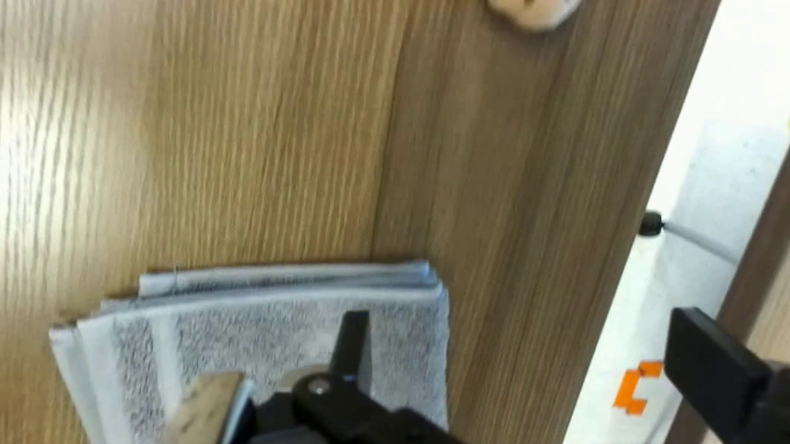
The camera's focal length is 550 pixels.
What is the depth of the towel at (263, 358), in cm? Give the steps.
Actual size ≈ 18.7 cm
Edges: (75, 405), (447, 313)
Size in the image = √((447 − 75)² + (405 − 313)²) = 383 px
Distance = focal length × actual size / size in the image = 550 × 18.7 / 383 = 26.9 cm
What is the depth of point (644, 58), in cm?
28.4
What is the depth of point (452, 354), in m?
0.315
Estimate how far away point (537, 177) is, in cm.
29.2
